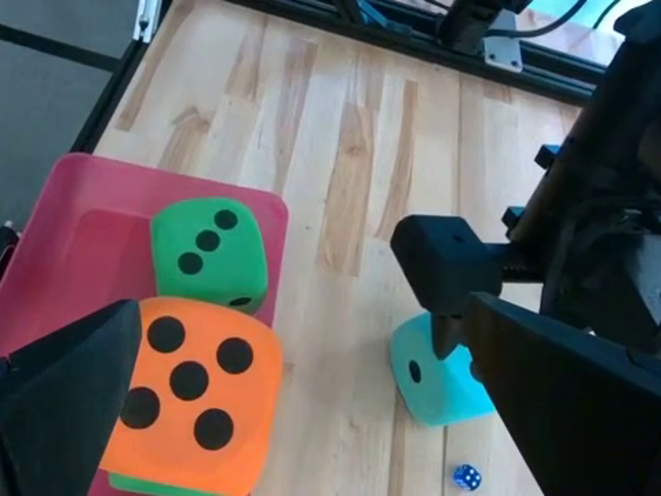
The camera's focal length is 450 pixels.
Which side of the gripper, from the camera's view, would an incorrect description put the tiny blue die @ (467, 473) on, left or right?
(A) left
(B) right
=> (A) left
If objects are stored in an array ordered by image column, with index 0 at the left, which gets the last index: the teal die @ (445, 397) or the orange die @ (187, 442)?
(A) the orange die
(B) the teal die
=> (B) the teal die
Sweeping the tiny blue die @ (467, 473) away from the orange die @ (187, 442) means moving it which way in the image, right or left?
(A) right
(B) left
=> (A) right
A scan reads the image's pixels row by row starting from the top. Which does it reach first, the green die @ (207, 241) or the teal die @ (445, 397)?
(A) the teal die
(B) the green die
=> (B) the green die
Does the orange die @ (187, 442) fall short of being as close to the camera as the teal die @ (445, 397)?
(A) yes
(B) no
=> (B) no
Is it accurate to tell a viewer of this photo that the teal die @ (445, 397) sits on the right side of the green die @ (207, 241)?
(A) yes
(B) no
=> (A) yes
